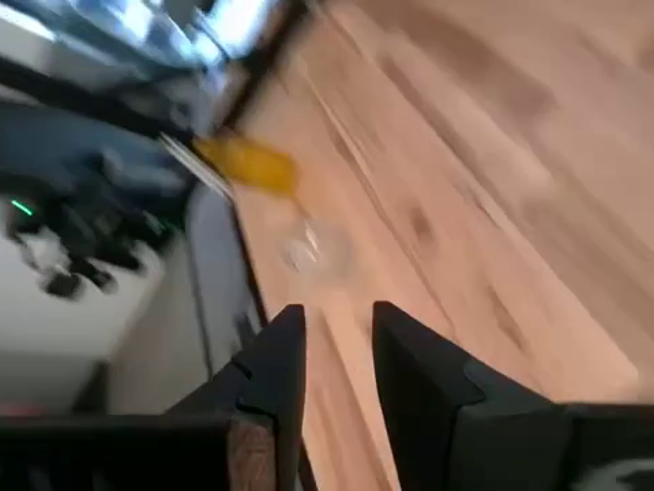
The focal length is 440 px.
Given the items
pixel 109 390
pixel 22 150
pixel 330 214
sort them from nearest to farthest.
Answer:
pixel 330 214, pixel 22 150, pixel 109 390

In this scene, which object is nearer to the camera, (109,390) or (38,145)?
(38,145)

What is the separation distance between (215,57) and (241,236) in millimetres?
295

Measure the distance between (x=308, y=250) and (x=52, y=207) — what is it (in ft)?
1.97

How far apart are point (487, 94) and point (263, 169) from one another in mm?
301

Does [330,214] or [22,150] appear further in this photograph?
[22,150]

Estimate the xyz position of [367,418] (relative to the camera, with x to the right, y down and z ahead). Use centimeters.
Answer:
(3.8, 16.6, 42.8)

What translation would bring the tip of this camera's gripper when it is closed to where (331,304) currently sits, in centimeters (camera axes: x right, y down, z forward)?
(0.1, 4.8, 39.2)

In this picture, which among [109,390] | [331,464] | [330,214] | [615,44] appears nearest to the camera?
[615,44]

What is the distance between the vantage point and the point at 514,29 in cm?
40.1

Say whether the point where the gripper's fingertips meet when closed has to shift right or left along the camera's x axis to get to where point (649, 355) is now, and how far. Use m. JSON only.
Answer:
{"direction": "right", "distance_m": 0.190}

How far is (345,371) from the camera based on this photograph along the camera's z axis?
0.46 meters

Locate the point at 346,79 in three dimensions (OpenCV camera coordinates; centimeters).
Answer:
(2.5, -21.5, 57.8)

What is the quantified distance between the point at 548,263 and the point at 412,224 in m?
0.14

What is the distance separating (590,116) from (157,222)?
81.0 centimetres

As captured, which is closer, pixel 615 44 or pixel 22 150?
pixel 615 44

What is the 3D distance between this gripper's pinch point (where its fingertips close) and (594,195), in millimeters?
285

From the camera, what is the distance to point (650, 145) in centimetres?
30.1

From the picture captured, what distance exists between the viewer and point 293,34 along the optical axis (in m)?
0.71

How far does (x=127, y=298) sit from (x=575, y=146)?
3541mm

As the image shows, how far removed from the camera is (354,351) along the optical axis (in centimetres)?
45.8

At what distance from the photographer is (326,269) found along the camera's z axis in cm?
49.2

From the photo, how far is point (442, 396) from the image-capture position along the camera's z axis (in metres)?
0.07

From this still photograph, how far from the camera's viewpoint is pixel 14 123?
2776mm

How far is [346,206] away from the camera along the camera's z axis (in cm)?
52.1

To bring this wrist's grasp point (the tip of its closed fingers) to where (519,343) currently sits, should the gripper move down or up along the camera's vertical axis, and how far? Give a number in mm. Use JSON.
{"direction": "down", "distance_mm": 53}

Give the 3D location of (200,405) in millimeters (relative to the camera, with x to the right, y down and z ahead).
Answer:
(-17, 22, 59)
